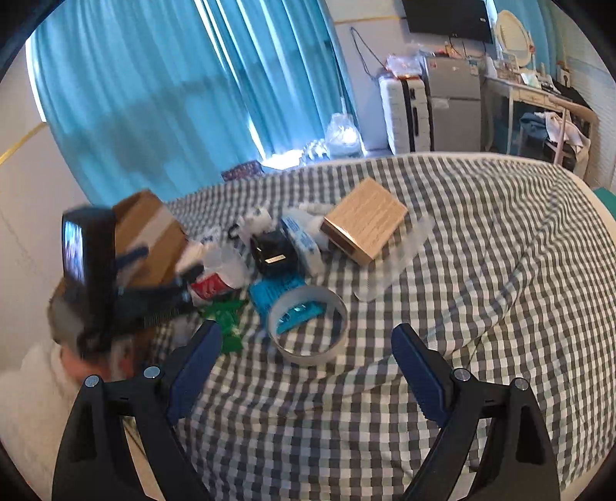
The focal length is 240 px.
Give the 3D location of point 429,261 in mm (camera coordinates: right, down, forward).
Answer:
(142, 2, 254)

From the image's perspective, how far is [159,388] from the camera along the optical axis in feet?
0.198

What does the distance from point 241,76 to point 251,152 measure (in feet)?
2.309

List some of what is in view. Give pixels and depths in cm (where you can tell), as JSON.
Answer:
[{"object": "green packet", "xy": [227, 320], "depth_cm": 26.6}, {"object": "brown cardboard box", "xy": [152, 235]}, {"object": "checked bedspread", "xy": [481, 247], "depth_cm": 24.2}, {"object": "red label", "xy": [216, 279], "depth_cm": 28.1}, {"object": "blue packet", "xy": [266, 293], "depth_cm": 29.1}, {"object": "flat tan box", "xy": [364, 222], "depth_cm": 26.9}]

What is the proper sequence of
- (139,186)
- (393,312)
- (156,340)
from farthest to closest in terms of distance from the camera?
(139,186) → (156,340) → (393,312)

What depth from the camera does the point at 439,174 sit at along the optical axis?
0.315 metres

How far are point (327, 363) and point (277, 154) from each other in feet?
6.957

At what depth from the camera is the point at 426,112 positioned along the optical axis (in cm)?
115.2

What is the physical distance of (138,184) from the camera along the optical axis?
83.6cm

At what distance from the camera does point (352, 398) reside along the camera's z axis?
0.190 meters

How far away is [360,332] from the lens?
0.749 feet

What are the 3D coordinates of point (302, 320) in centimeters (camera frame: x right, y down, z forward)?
(-0.6, 6.6, 25.1)

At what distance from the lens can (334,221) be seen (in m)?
0.262

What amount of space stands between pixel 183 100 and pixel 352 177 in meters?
1.255

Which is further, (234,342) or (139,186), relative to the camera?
(139,186)

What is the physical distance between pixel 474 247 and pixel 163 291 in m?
0.335

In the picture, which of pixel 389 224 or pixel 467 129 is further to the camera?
pixel 467 129

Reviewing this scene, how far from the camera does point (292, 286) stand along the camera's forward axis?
0.948ft
